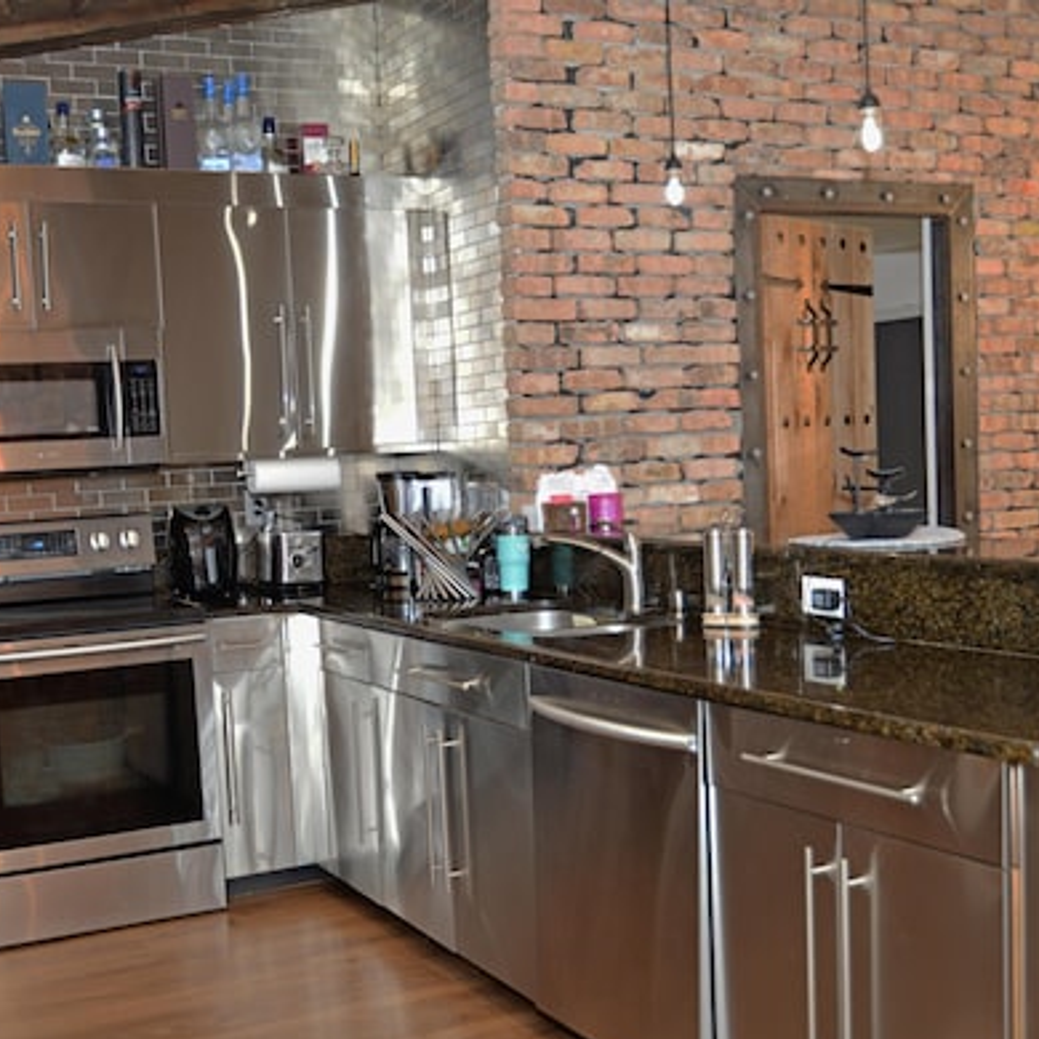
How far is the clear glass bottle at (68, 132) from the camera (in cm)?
481.6
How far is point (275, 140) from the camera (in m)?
5.025
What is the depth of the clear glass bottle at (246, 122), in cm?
499.6
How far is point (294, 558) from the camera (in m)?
5.020
